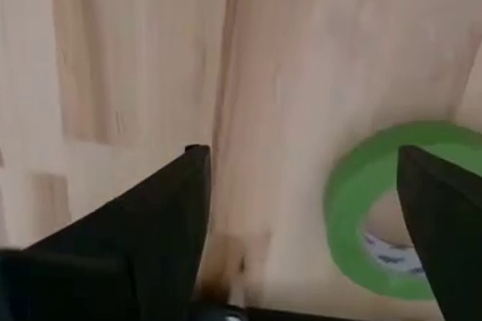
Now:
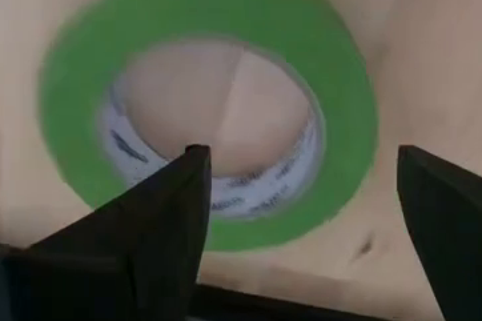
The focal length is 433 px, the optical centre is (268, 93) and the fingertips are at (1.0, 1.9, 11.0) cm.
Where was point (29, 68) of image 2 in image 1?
[299, 196]
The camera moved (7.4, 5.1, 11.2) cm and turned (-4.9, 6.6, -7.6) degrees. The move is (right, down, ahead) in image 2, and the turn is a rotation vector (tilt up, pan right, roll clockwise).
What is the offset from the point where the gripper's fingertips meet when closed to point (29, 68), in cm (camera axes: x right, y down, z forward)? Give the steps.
Match in image 1: (299, 196)
Lens distortion: small
Without the rotation = (299, 196) rotated by (4.9, -6.6, 7.6) degrees = (238, 157)
Shift in x = 238 - 29 = 209 px
Pixels from centre = 238 - 268 = -30 px
Depth = (focal length * move right - pixels from centre * move ahead) / shift = (433 * 7.4 - (-30) * 11.2) / 209 = (3204.2 - (-336)) / 209 = 3540.2 / 209 = 16.9 cm
Right of the camera = (x - centre x) * depth / focal length = (29 - 268) * 16.9 / 433 = -9.3 cm
Down from the camera = (y - centre y) * depth / focal length = (68 - 93) * 16.9 / 433 = -1.0 cm
Offset = (right, down, depth) - fingertips = (-9.3, -1.0, 16.9) - (1.0, 1.9, 11.0) = (-10.3, -2.9, 5.9) cm
Would the fingertips close on that exact spot? no
